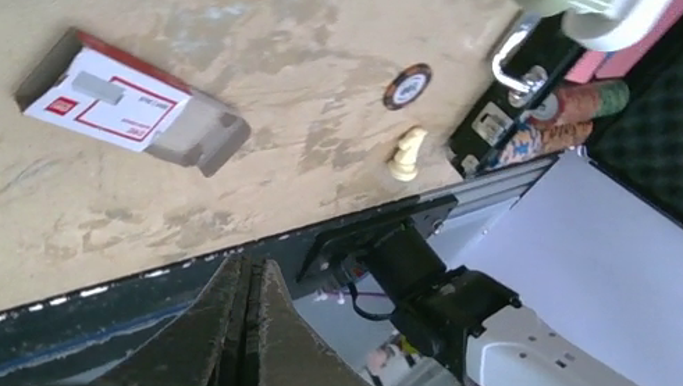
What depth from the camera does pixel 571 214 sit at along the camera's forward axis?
0.788 meters

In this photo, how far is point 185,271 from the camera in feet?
1.406

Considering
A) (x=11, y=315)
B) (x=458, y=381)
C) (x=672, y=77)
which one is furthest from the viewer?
(x=672, y=77)

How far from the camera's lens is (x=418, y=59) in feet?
1.291

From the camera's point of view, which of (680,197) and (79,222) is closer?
(79,222)

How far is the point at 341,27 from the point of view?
0.318 metres

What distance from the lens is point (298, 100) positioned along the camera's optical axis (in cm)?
35.0

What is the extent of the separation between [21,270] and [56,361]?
121 mm

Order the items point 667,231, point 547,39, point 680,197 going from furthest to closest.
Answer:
point 667,231, point 680,197, point 547,39

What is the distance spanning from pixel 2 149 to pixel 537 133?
43.7 cm

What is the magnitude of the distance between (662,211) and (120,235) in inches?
22.12

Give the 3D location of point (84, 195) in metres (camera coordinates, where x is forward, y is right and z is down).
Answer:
(0.298, -0.134, 0.001)

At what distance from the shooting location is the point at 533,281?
83.5cm

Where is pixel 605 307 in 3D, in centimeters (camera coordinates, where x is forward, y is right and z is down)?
(77.7, 32.4, 14.1)

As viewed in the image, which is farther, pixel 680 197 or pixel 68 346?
pixel 680 197

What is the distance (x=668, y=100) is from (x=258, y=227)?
44.3cm

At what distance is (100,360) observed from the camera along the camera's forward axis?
1.455 feet

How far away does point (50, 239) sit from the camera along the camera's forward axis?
1.017 feet

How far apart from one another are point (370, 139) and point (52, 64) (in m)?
0.264

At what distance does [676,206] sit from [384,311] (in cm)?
32.9

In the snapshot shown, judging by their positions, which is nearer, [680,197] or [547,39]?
[547,39]

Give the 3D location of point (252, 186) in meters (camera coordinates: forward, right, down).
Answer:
(0.395, -0.060, -0.004)

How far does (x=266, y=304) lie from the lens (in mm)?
106
